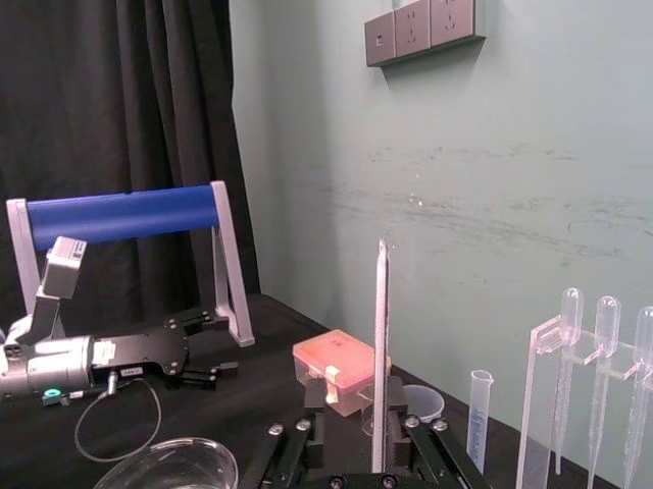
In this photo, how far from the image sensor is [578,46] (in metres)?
0.56

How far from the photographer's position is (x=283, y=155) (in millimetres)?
1263

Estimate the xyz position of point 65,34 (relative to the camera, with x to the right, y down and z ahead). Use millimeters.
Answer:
(-708, -582, 1065)

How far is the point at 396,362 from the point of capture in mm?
1027

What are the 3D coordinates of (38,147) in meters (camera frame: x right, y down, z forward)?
(-0.805, -0.287, 1.096)

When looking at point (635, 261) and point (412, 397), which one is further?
point (635, 261)

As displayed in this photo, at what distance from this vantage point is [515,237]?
27.28 inches

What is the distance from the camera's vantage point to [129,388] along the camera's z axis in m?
0.58

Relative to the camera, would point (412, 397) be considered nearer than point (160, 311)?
Yes

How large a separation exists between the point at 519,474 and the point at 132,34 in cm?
118.0

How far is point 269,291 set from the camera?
5.084 ft

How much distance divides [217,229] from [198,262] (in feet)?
1.28

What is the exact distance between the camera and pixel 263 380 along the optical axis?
0.59 meters

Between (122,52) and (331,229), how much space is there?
0.70 m

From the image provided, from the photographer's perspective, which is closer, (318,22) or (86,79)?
(318,22)

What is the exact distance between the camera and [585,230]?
60.1 cm

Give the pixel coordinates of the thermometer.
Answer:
(380, 347)

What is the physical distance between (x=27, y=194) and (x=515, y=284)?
125.7 cm
